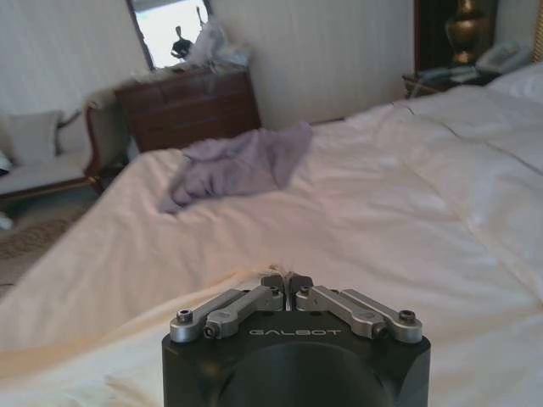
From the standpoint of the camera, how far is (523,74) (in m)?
1.34

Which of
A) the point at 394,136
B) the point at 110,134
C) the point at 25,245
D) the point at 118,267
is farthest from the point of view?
the point at 110,134

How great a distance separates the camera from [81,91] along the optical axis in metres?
3.25

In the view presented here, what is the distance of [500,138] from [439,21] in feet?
8.72

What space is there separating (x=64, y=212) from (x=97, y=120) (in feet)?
2.96

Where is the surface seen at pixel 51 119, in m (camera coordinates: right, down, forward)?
(-2.139, -0.853, 3.255)

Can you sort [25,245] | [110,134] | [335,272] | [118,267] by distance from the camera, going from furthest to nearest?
[110,134], [25,245], [118,267], [335,272]

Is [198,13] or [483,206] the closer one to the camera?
[483,206]

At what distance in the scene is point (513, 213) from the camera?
23.06 inches

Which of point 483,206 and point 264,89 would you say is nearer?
point 483,206

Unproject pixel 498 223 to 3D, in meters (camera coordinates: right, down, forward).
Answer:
(0.412, 0.031, 0.589)

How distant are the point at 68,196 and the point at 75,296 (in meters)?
3.11

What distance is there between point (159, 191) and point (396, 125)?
34.05 inches

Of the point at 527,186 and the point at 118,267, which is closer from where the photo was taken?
the point at 527,186

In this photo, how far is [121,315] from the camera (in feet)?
2.03

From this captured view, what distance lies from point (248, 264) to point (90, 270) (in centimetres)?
39.8

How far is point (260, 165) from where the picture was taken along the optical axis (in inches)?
41.45

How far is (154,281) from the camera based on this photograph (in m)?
0.69

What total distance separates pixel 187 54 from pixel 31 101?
172.2 cm

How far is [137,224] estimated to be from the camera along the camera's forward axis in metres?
0.97

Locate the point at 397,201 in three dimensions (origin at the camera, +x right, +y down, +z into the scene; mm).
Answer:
(298, -11, 764)

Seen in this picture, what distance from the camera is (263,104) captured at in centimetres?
336.6

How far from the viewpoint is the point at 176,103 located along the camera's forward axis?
2.87 meters
